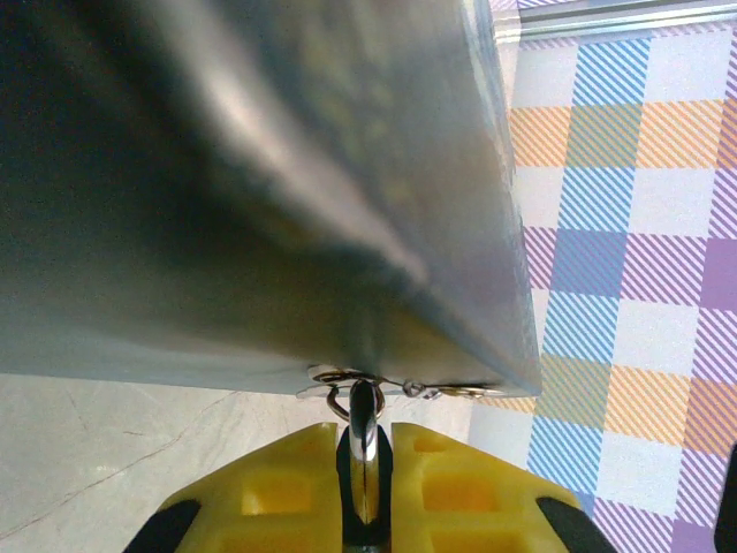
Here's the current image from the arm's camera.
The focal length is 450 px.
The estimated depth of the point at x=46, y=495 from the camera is 10.8 centimetres.
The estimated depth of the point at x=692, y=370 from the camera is 55.8 centimetres.
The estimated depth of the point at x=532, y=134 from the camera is 66.0 centimetres.
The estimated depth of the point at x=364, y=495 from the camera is 7.5 centimetres.
